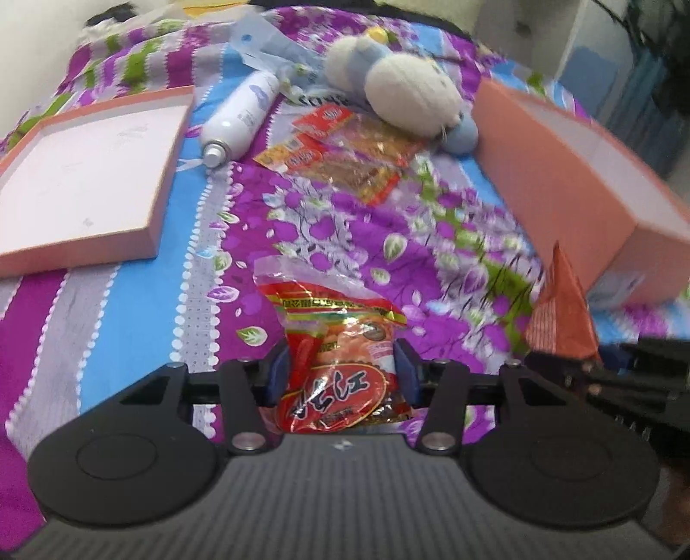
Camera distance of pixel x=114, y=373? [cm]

Maybe 15.6 cm.

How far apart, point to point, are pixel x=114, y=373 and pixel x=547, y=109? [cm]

About 65.4 cm apart.

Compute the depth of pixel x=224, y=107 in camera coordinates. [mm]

321 mm or so.

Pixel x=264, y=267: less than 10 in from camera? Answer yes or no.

yes

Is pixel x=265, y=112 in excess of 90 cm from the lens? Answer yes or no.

no

